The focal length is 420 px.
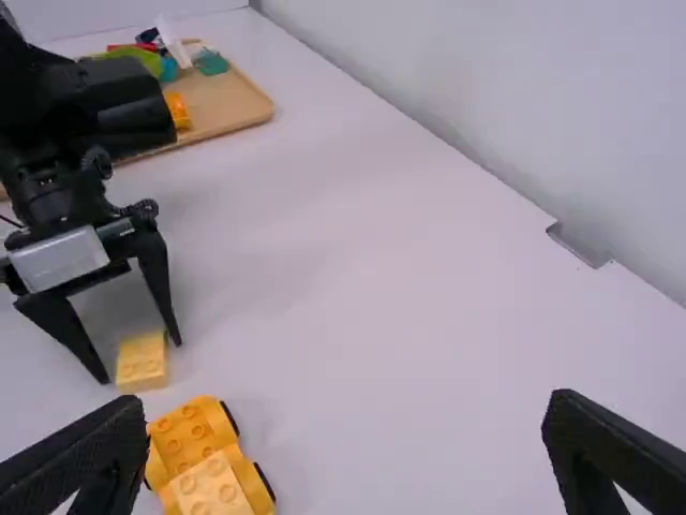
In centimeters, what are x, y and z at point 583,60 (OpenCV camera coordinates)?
(23.3, -19.6, 40.4)

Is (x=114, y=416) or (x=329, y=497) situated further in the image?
(x=329, y=497)

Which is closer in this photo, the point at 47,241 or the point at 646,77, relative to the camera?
the point at 47,241

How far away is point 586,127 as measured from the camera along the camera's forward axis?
16.81 inches

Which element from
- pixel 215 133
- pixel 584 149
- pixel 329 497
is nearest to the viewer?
pixel 329 497

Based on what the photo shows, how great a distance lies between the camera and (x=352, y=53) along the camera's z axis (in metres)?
0.68

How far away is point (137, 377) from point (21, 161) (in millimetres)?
164

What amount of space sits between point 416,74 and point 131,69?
398mm

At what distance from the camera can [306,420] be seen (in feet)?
0.99

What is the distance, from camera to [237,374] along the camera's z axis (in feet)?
1.05

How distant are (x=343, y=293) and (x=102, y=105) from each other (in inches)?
9.28

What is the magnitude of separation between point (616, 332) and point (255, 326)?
0.32 m

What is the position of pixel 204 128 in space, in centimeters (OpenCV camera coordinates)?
(-17.6, -16.9, 52.7)

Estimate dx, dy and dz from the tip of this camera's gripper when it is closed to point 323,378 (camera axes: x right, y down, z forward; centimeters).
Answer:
(-1.7, 5.4, 22.9)

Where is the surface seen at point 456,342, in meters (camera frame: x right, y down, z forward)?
(0.094, 0.068, 0.354)

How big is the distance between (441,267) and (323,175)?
178mm

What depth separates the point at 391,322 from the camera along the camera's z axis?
36.2 cm

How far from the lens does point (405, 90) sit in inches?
24.20

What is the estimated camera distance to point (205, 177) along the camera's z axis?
1.544 ft

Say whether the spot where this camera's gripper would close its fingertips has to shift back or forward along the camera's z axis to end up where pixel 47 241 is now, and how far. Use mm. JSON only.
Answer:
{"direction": "forward", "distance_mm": 129}

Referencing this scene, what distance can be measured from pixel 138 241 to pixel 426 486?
0.843ft

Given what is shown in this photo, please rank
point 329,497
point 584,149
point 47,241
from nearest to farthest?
point 47,241 → point 329,497 → point 584,149

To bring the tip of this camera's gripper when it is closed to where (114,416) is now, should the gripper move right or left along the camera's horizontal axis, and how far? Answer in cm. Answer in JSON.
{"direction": "left", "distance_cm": 4.6}

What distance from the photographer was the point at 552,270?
0.42 m

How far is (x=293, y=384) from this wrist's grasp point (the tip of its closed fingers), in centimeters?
23.5

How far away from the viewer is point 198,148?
0.50 meters

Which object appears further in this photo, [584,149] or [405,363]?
[584,149]
